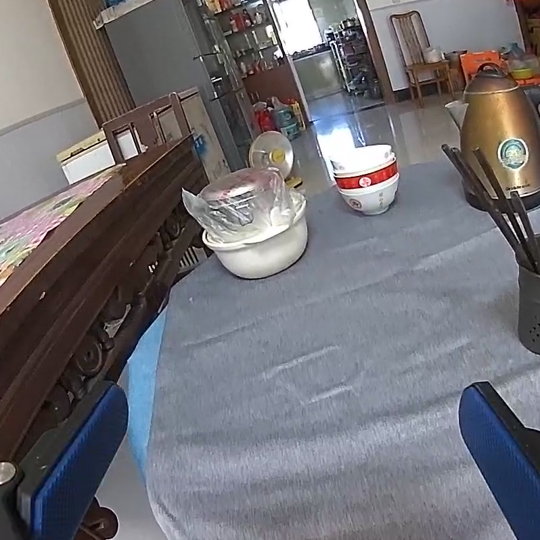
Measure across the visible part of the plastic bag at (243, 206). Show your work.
Actual size ≈ 15.5 cm
Opposite edges: (199, 222), (292, 190)
Size in pixels = √((292 − 199)² + (222 − 190)²) = 98 px
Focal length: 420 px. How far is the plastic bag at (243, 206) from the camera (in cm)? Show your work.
Distance = focal length × actual size / size in pixels = 420 × 15.5 / 98 = 66.4 cm
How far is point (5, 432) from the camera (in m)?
0.342
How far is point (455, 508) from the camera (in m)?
0.269
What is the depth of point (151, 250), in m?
0.768
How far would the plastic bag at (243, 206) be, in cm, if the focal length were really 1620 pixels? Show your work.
Distance = focal length × actual size / size in pixels = 1620 × 15.5 / 98 = 256.2 cm
